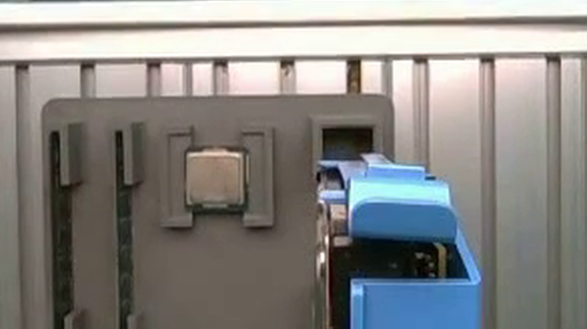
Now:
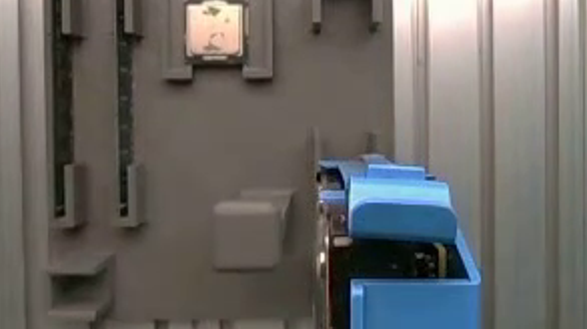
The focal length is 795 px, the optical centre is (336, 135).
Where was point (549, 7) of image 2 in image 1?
[552, 149]
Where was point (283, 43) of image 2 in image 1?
[283, 189]
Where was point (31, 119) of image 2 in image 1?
[30, 261]
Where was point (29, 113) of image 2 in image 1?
[28, 255]
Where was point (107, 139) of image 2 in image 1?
[106, 286]
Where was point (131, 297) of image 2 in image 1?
out of view
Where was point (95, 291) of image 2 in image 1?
out of view
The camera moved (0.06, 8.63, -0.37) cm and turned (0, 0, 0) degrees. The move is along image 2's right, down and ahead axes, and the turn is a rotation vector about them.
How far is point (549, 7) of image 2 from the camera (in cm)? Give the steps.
Same point in image 1: (552, 149)
Lens distortion: small
Without the rotation = (552, 149) rotated by (0, 0, 0) degrees = (552, 149)
Parallax in y = 149 - 7 = 142 px
Pixels from centre = 149 - 135 = 14 px
Depth = (focal length × move down - pixels from centre × move ahead) / parallax = (795 × 8.63 - 14 × (-0.37)) / 142 = (6860.85 - (-5.18)) / 142 = 6866.03 / 142 = 48.4 cm
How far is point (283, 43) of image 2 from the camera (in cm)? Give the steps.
Same point in image 1: (283, 189)
Lens distortion: small
Without the rotation = (283, 189) rotated by (0, 0, 0) degrees = (283, 189)
Parallax in y = 189 - 43 = 146 px
Pixels from centre = 189 - 135 = 54 px
Depth = (focal length × move down - pixels from centre × move ahead) / parallax = (795 × 8.63 - 54 × (-0.37)) / 146 = (6860.85 - (-19.98)) / 146 = 6880.83 / 146 = 47.1 cm
